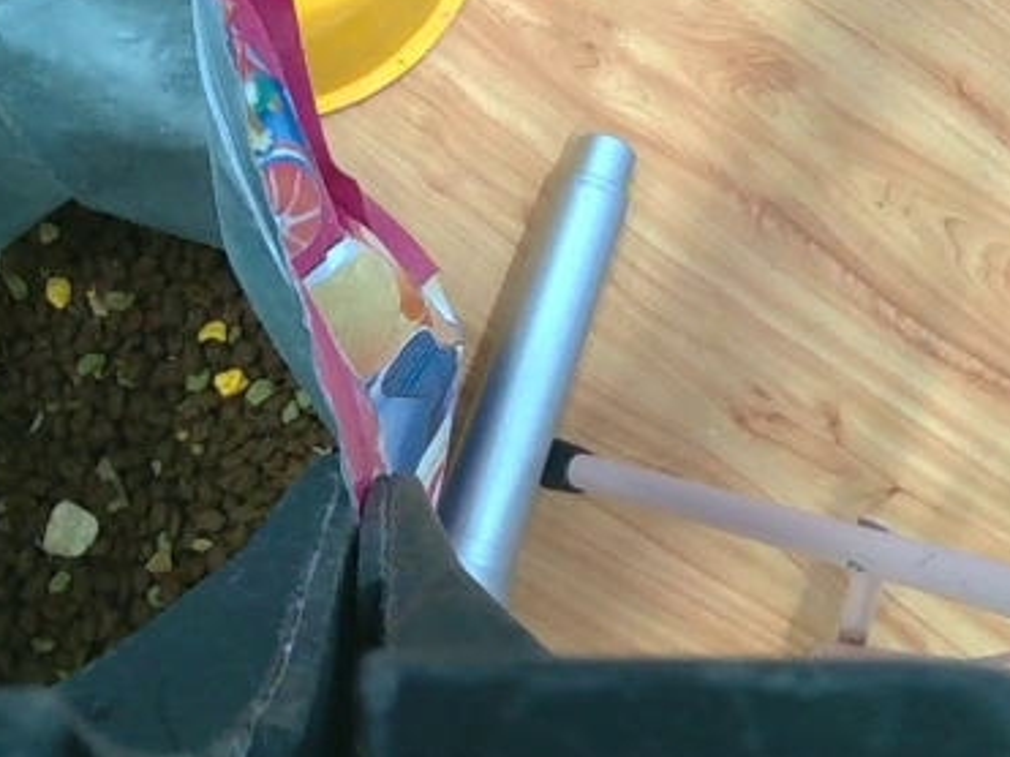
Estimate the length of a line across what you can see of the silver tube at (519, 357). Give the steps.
True span ≈ 3.7 cm
Edge pixels: (482, 346), (574, 374)
Span in the image = sqrt((574 - 482)^2 + (374 - 346)^2) = 96 px
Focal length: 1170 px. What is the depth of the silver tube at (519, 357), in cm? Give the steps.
Depth = focal length * true span / span in the image = 1170 * 3.7 / 96 = 45.1 cm
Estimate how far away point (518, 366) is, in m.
0.442
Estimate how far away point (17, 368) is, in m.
0.324
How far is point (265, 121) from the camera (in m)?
0.156
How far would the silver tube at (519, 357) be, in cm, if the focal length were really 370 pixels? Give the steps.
Depth = focal length * true span / span in the image = 370 * 3.7 / 96 = 14.3 cm
